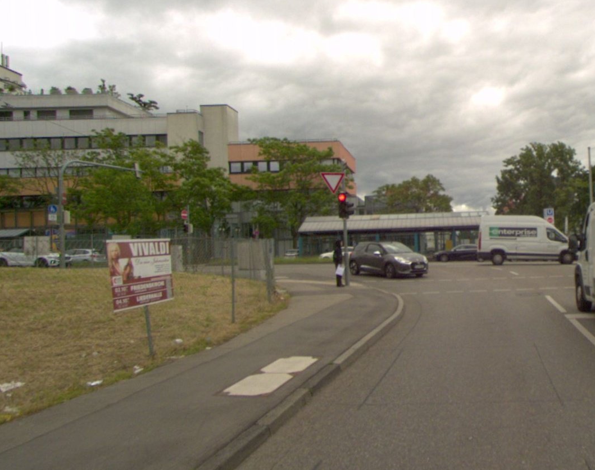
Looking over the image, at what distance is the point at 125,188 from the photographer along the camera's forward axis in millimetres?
41967

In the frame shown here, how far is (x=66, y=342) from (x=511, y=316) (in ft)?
25.6

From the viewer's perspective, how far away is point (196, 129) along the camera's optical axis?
7164cm

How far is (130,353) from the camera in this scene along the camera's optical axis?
326 inches

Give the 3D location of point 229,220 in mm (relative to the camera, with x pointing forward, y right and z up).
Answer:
(64274, -6485, 1596)

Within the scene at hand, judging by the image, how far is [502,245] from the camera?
1007 inches

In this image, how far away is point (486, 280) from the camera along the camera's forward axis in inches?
733

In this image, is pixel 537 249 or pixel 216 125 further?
pixel 216 125

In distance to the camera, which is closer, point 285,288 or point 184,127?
point 285,288

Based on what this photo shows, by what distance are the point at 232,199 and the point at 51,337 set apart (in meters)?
52.5

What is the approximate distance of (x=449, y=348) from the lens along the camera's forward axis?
762cm

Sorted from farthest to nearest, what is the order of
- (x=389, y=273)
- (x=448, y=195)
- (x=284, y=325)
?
(x=448, y=195), (x=389, y=273), (x=284, y=325)

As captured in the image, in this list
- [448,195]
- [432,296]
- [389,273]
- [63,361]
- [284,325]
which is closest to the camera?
[63,361]

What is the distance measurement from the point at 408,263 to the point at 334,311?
8.44 m

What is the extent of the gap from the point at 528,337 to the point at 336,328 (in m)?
3.48

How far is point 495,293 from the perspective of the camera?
14606 mm

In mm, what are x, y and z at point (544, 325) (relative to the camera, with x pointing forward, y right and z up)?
(8962, 4714, -1770)

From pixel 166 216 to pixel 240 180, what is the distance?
9.74m

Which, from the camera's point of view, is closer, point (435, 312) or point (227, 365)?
point (227, 365)

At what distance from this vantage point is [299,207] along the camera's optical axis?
61.7m

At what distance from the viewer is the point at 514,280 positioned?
1817 centimetres

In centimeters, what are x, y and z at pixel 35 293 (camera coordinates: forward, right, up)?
(1288, -495, -123)

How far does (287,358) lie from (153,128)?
7200cm
